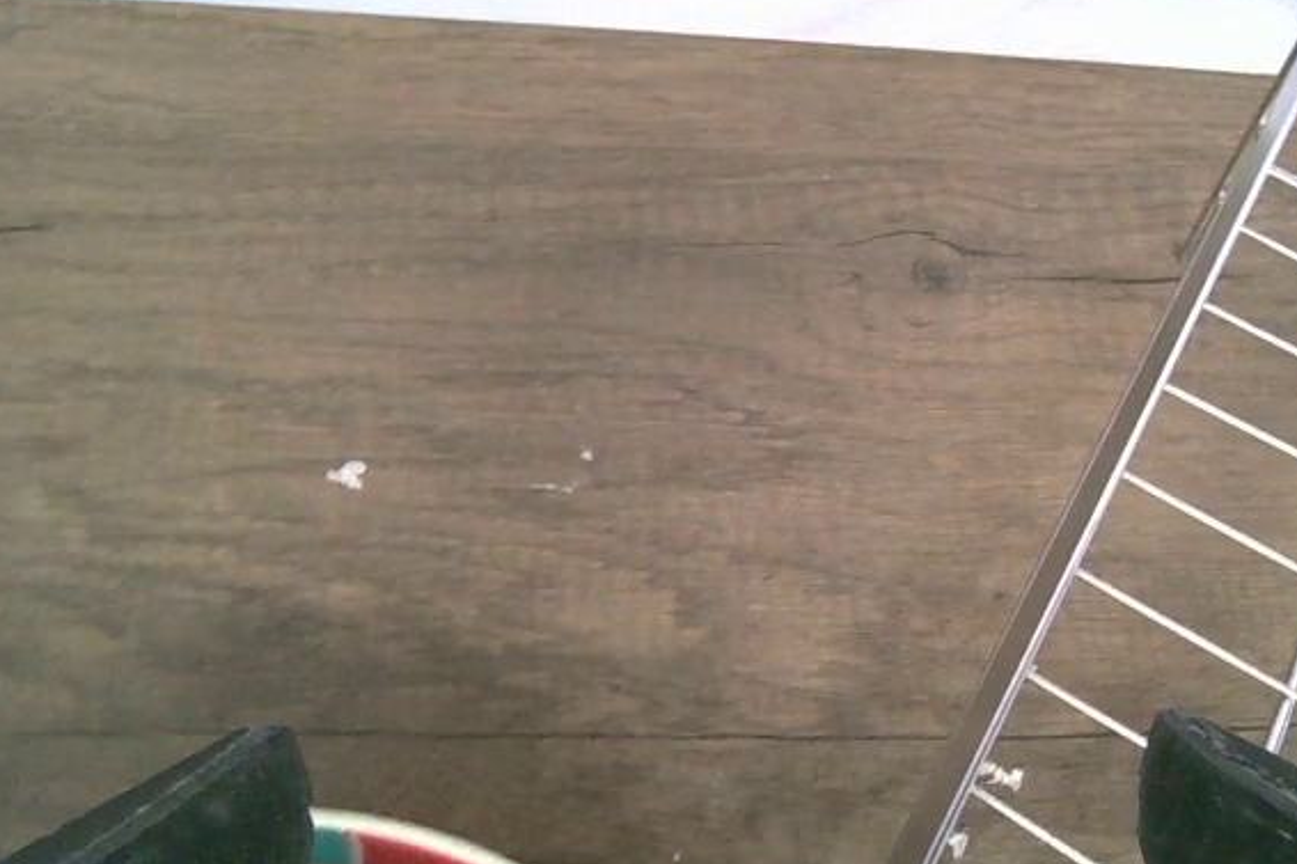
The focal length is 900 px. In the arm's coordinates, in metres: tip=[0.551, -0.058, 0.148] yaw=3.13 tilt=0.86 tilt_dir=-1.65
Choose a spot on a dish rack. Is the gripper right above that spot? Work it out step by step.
Dish rack: pixel (979, 773)
Going straight down, the gripper lands at: (684, 817)
Gap right in the image ≈ 0.072 m
Gap up in the image ≈ 0.009 m
Image right, in the arm's axes = (cos(yaw), sin(yaw)) = (cos(3.13), sin(3.13)) = (-1.000, 0.012)
Image up, in the arm's axes = (-sin(yaw), cos(yaw)) = (-0.012, -1.000)
Move = gap right * image right + gap up * image up = 0.072 * (-1.000, 0.012) + 0.009 * (-0.012, -1.000) = (-0.072, -0.008) m
Goal = tip + move = (0.551, -0.058) + (-0.072, -0.008) = (0.479, -0.066) m
Distance to move = sqrt((-0.072)^2 + (-0.008)^2) = 0.072 m
Lined up (within 0.02 m)? 0.072 >= 0.02, so no
